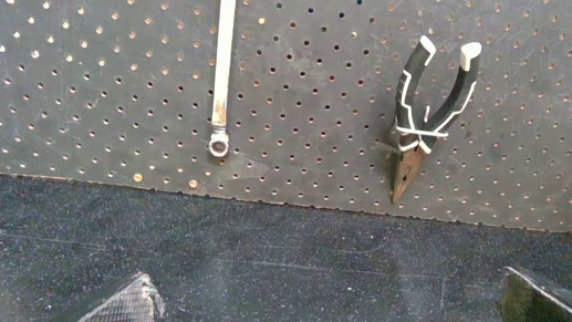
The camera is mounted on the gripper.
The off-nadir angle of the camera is 58 deg.
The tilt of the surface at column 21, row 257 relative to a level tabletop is 0 deg.
